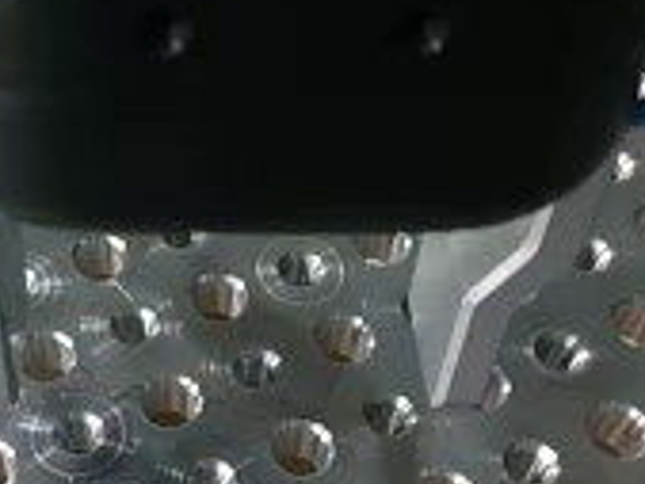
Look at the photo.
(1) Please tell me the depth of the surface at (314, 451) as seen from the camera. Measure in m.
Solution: 0.17 m
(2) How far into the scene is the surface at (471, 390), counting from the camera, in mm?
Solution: 169 mm
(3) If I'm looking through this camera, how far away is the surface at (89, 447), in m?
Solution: 0.16 m
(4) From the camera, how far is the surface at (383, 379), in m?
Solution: 0.17 m
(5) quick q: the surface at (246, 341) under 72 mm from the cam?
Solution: No
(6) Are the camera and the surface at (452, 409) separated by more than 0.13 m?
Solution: Yes
